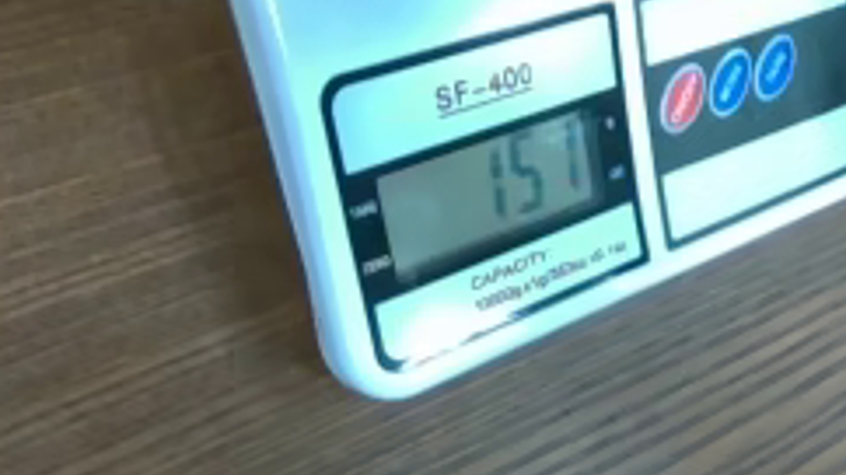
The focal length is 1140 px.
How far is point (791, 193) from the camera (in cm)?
26.2
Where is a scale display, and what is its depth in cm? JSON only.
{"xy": [508, 183], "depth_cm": 21.6}
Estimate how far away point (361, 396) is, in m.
0.21
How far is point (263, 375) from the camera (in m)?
0.21
